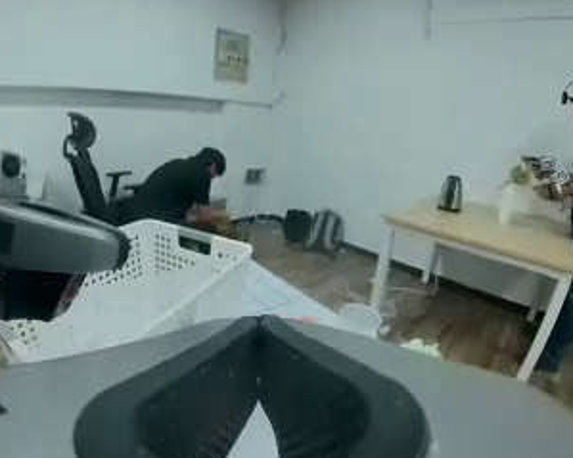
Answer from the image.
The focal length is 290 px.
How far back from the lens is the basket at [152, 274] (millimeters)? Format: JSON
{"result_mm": 579}
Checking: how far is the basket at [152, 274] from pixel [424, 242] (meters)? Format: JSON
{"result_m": 2.392}
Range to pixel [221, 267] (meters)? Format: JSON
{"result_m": 0.512}
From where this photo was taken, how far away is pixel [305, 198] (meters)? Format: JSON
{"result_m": 3.324}
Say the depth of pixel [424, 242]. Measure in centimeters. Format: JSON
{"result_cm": 245.7}
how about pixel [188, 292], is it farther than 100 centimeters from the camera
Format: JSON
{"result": false}
